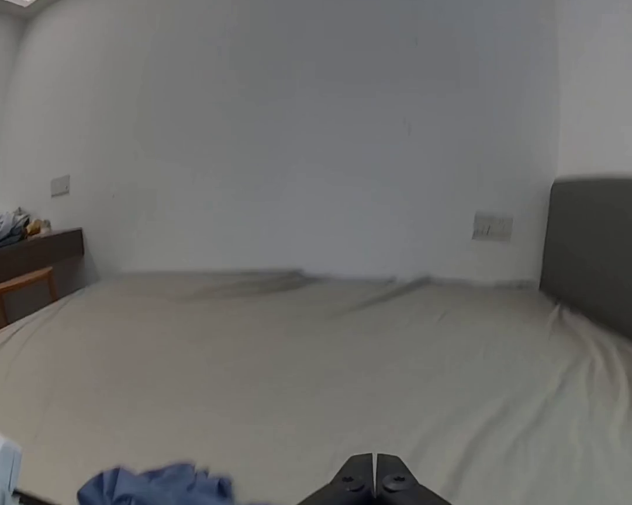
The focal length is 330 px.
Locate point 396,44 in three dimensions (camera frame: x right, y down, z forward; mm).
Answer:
(292, -901, 1230)

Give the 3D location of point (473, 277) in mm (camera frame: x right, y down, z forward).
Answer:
(671, 94, 1311)

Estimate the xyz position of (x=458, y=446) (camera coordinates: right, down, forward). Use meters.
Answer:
(0.189, 0.264, 0.369)

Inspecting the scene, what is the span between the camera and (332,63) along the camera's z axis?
4.197 feet

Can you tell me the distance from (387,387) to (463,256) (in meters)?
0.94

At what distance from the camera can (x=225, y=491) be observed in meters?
0.31

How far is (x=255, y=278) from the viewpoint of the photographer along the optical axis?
1.31m

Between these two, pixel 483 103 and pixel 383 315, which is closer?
pixel 383 315

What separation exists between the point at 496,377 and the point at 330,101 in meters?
1.19

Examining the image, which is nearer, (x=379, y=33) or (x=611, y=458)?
(x=611, y=458)

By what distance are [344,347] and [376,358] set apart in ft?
0.28

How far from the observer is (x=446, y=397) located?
0.49 m

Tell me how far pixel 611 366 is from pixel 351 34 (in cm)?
150.5

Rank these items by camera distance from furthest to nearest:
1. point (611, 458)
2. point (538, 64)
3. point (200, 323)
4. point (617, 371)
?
point (538, 64) → point (200, 323) → point (617, 371) → point (611, 458)

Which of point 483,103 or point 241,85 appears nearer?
point 483,103

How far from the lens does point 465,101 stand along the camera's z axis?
122.0 cm

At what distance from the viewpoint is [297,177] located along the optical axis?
4.465ft

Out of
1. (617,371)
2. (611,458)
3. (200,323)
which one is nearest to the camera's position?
(611,458)

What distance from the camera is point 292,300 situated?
1053mm

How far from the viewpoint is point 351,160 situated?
132.3 cm

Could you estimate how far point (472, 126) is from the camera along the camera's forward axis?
122.9cm

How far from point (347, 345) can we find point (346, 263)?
2.254ft

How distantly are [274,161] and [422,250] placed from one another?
718 millimetres
